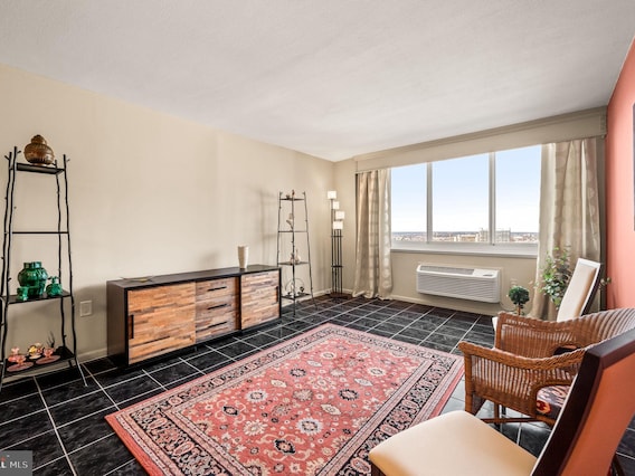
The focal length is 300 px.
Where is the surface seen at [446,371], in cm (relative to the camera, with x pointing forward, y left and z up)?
(257, -108, -112)

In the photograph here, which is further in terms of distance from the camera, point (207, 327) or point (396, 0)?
point (207, 327)

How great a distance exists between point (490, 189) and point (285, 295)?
333cm

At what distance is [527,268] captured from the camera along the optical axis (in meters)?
3.93

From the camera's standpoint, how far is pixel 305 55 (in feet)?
7.56

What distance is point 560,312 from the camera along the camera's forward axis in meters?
2.39

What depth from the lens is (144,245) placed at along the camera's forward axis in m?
3.21

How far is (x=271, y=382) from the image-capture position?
239cm

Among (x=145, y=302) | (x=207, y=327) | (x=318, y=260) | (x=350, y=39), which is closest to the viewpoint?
(x=350, y=39)

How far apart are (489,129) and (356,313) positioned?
3.07 metres

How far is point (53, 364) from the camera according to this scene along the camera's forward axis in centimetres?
248

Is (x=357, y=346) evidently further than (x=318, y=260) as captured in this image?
No

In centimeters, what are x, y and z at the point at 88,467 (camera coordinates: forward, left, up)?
(152, 116, -117)

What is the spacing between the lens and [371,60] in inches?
94.6

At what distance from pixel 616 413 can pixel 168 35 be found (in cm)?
284

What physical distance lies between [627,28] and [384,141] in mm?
2735

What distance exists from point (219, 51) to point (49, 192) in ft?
6.29

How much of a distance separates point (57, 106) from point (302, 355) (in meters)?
3.14

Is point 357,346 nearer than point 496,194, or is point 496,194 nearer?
point 357,346

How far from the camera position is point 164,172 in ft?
11.0

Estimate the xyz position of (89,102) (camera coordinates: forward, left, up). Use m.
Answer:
(2.80, 2.13, 1.27)

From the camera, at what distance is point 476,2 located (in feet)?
5.94

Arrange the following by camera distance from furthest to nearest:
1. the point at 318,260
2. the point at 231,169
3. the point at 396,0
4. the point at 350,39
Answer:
the point at 318,260 > the point at 231,169 > the point at 350,39 > the point at 396,0
